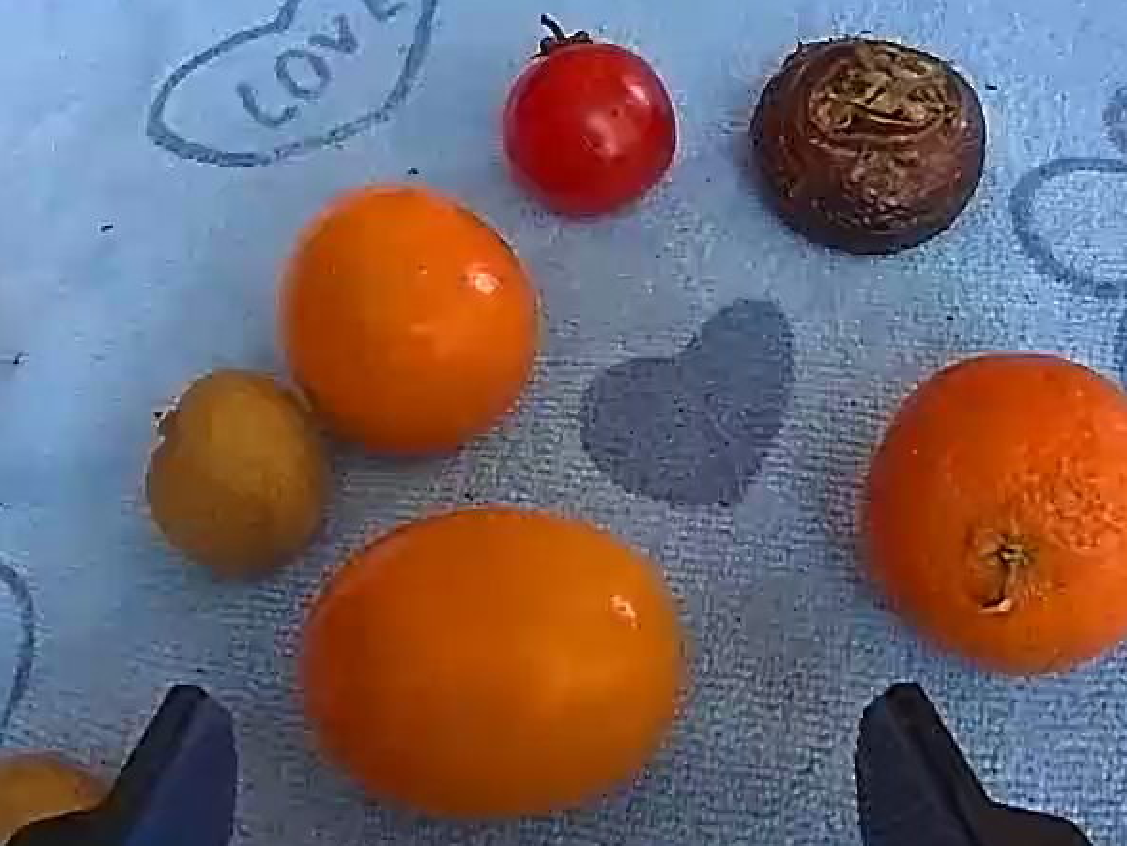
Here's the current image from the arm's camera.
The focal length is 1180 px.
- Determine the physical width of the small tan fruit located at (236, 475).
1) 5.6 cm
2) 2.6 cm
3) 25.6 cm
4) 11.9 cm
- 2)
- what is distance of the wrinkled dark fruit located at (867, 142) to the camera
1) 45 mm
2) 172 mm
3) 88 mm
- 2)
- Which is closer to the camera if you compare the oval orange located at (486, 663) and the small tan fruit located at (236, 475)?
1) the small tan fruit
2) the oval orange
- 2)
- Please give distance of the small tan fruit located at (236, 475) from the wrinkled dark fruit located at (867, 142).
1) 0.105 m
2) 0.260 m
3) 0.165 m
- 1)
